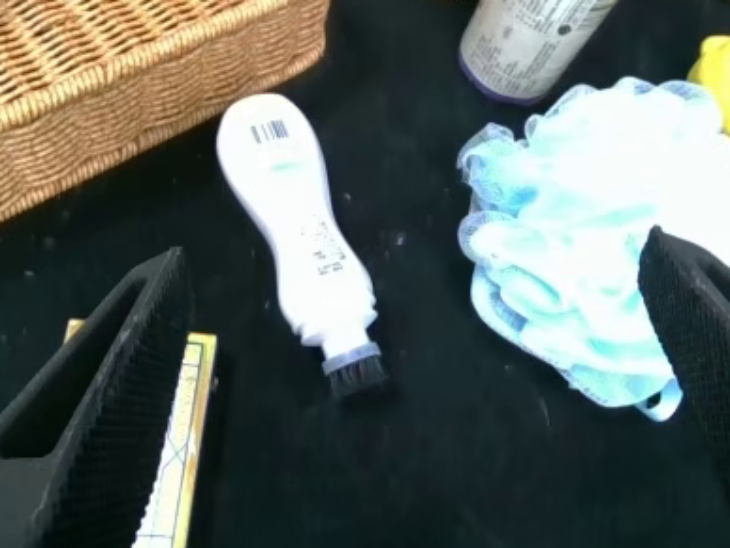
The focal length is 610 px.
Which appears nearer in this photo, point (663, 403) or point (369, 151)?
point (663, 403)

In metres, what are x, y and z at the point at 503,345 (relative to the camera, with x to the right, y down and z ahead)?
(0.071, 0.037, 0.311)

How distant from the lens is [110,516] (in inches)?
3.30

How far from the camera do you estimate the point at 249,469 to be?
0.866 ft

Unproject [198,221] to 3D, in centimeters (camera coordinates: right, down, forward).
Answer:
(-8.2, -2.6, 30.2)

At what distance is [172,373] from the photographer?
0.358ft

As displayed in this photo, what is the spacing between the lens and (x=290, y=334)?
0.953 feet

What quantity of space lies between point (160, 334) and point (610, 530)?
26.1cm

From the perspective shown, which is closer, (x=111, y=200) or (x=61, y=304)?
(x=61, y=304)

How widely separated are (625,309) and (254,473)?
0.560ft

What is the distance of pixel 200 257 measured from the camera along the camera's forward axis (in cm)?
29.5

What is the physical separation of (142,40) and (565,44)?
22.6 centimetres

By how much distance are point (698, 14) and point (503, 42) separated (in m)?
0.207

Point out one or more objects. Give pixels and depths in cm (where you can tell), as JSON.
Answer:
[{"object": "brush bottle", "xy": [298, 236], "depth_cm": 27.2}, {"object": "blue bath pouf", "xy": [625, 253]}, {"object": "card packet", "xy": [177, 452]}]

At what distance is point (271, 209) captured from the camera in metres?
0.277

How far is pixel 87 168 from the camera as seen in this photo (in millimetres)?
290

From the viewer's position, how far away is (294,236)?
27.2 centimetres

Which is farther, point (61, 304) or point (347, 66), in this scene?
point (347, 66)
